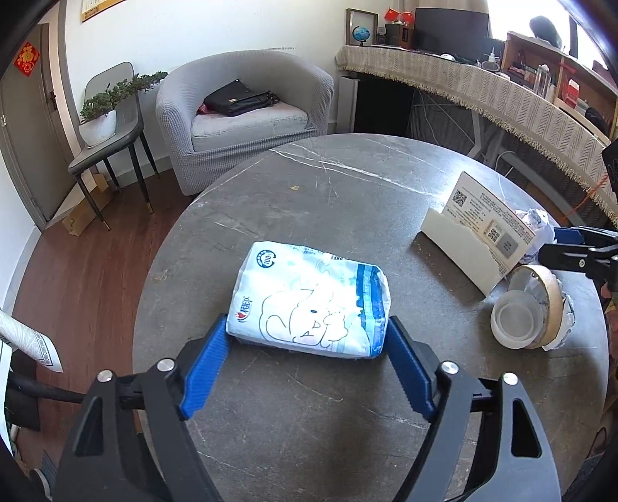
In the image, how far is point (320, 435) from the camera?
0.278ft

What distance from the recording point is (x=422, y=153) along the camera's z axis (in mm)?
272

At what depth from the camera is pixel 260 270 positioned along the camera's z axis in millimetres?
118

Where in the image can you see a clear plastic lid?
[516,319]

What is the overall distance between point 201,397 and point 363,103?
154.1cm

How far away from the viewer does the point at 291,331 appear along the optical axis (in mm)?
101

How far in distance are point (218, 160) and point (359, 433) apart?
951mm

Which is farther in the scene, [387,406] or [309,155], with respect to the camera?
[309,155]

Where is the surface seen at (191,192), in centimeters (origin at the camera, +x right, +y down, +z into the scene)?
(-49.1, -27.0, 90.3)

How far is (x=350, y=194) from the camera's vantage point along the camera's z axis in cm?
19.9

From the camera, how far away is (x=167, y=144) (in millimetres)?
709

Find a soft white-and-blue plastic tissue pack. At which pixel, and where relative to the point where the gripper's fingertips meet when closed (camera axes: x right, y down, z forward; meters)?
(311, 303), offset (0.002, -0.013, -0.022)

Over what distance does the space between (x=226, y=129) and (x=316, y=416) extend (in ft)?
3.04

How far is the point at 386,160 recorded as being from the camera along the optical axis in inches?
9.70

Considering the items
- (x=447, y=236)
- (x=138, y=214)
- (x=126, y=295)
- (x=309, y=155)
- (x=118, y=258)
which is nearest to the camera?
(x=447, y=236)

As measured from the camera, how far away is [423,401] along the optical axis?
6.1cm

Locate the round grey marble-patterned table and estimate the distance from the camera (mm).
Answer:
(321, 182), 211 mm

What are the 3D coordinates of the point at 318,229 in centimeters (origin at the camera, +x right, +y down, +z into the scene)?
(0.9, -1.9, 17.0)

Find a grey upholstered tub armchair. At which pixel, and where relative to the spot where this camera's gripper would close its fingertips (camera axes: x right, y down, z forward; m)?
[247,108], offset (-0.261, -0.684, 0.749)

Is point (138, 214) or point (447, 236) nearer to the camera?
point (447, 236)

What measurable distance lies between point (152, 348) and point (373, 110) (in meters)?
1.58
